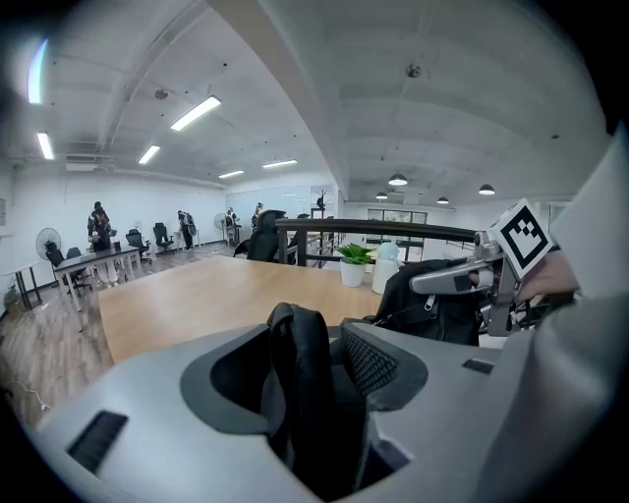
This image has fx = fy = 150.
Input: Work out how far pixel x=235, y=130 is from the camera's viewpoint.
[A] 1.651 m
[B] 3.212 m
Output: B
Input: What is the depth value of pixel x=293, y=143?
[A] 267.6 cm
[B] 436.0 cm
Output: B
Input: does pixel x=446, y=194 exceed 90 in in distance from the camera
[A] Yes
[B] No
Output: A
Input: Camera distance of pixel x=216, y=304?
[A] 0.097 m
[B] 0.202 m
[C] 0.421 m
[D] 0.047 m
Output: C
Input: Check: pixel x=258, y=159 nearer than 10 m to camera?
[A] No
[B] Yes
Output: B
